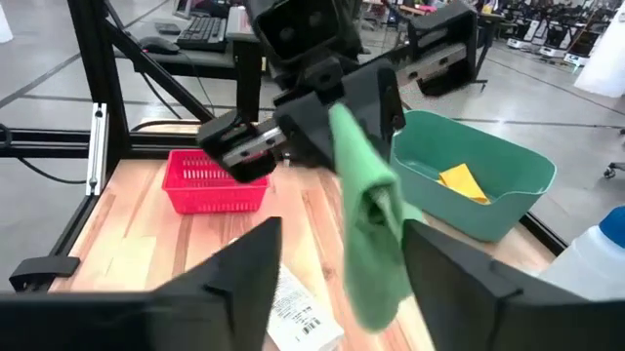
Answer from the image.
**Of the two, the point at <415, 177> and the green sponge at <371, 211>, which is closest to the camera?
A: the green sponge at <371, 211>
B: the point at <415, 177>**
A

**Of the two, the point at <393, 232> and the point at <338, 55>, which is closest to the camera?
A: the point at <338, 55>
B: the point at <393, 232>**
B

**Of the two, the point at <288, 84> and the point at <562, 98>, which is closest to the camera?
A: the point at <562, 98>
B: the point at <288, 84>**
B

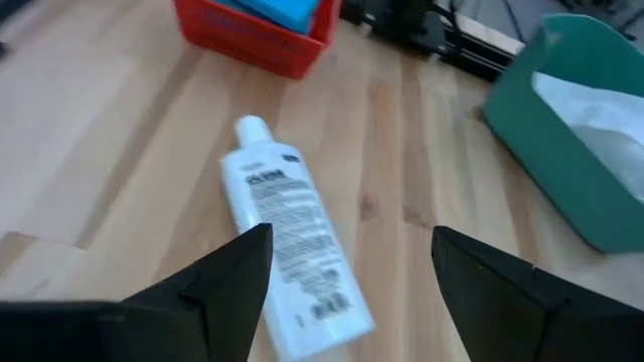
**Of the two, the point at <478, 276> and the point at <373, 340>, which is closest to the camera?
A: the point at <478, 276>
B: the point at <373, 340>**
A

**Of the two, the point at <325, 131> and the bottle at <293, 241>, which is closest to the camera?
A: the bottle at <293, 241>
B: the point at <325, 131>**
A

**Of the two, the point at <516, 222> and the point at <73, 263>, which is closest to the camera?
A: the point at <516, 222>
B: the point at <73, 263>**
B

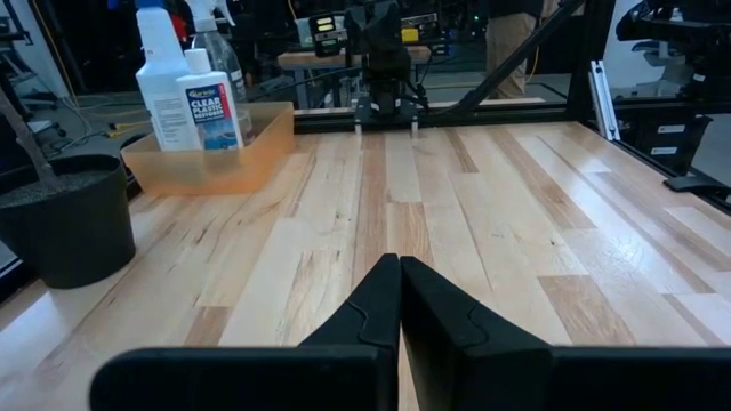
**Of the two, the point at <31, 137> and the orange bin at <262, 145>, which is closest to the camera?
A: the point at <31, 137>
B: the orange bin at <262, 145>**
A

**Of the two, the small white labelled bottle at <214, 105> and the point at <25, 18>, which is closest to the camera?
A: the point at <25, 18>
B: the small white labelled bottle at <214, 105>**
B

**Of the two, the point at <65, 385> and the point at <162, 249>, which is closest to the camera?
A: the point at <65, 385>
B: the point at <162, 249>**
A

